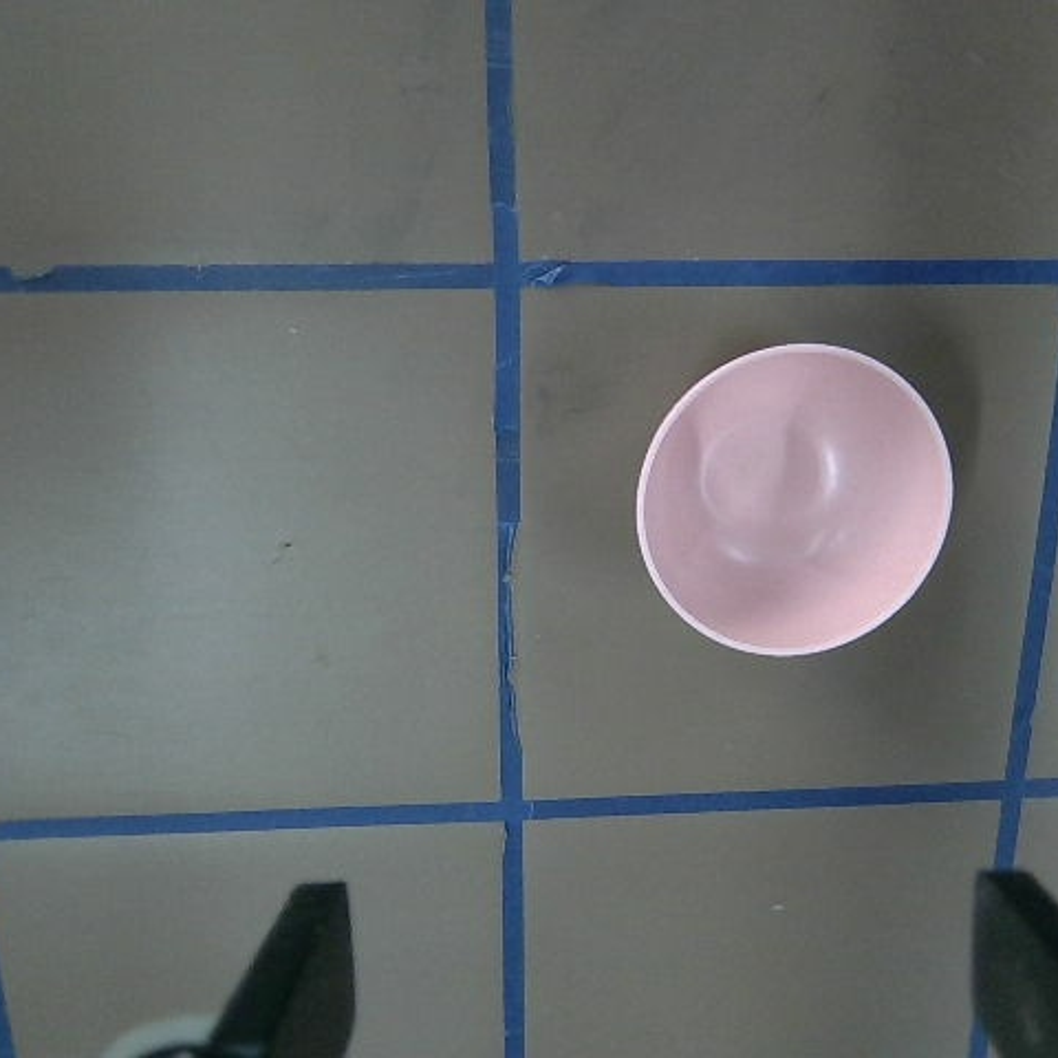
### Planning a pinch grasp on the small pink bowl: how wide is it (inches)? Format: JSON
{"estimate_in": 4.6}

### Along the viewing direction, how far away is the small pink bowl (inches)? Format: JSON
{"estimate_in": 16.7}

